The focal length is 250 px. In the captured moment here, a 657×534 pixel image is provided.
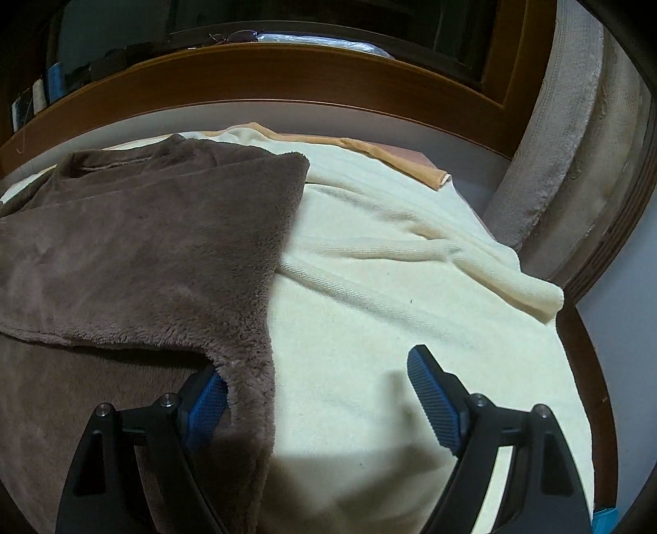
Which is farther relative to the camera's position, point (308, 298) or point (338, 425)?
point (308, 298)

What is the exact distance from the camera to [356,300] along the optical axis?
16.6 cm

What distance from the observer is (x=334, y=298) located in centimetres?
16.5

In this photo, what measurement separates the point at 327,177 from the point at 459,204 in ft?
0.58

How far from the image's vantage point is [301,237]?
19.5cm

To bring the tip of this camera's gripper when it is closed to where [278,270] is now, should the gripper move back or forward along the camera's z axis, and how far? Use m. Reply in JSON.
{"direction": "forward", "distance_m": 0.043}

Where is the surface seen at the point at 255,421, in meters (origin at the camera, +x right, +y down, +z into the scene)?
(-0.028, 0.058, 0.088)

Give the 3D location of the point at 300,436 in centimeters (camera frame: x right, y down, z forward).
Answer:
(-1.2, 7.8, 10.8)

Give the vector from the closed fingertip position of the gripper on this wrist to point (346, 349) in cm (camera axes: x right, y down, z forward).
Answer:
(1.1, 0.5, 1.4)

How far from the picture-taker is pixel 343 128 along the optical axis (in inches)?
16.46

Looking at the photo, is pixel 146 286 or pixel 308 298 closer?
pixel 146 286

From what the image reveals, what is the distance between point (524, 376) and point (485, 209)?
22.62 inches

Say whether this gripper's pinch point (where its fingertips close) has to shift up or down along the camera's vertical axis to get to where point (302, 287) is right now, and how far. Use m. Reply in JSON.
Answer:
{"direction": "up", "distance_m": 0.030}

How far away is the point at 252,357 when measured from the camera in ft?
0.33

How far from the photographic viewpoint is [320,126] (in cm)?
41.1

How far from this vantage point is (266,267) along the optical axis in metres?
0.14

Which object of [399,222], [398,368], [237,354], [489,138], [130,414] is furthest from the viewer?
[489,138]

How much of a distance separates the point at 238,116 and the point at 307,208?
0.31 m

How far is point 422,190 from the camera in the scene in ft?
0.98

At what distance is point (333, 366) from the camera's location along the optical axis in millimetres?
136

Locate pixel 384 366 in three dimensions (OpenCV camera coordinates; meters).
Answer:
(0.035, 0.052, 0.140)

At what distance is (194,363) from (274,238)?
0.08m

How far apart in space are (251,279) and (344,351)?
0.07 meters

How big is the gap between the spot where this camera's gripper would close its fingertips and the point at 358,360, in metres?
0.02

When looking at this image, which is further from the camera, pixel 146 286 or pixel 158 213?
pixel 158 213

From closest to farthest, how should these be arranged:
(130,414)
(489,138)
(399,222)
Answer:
(130,414) → (399,222) → (489,138)

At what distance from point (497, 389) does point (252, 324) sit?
0.16 meters
